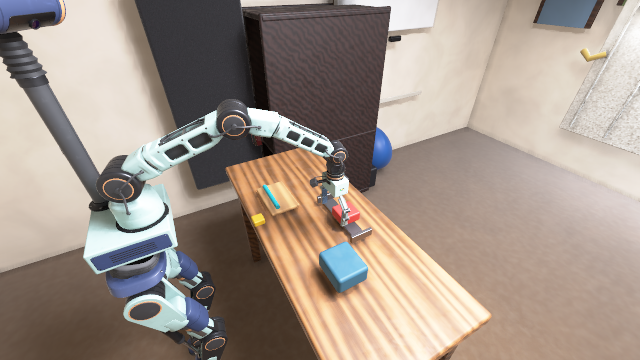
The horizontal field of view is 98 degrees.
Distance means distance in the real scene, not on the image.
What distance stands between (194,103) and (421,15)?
204.5 cm

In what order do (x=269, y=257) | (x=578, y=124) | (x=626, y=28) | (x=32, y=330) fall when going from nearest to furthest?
(x=269, y=257) < (x=32, y=330) < (x=626, y=28) < (x=578, y=124)

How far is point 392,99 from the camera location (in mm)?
2788

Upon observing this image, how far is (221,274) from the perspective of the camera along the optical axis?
76.35 inches

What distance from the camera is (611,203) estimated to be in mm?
2530

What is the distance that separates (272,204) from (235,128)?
1.965ft

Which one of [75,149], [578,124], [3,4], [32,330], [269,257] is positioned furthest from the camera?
[578,124]

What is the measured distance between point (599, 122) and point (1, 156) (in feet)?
14.705

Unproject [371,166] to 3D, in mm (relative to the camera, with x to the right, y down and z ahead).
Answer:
(469, -123, 2535)

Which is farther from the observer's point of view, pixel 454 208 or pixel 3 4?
pixel 454 208

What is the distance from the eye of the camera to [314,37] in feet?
5.481

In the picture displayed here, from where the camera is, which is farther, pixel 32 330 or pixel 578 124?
pixel 578 124

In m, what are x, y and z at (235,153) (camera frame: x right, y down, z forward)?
(-0.644, -0.202, 2.124)

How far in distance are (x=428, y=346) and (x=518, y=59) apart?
3.446m

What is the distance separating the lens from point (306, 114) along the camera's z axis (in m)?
1.919

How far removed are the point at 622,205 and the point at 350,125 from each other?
2592mm

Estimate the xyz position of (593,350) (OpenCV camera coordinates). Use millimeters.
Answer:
(1504, 938, 1533)

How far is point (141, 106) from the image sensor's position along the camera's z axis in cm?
185.7

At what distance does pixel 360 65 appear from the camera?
1927mm

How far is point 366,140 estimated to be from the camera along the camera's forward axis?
7.649 feet

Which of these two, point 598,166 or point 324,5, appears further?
point 598,166

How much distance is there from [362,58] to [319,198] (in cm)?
114.1

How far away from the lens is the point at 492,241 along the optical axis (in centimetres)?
217.1
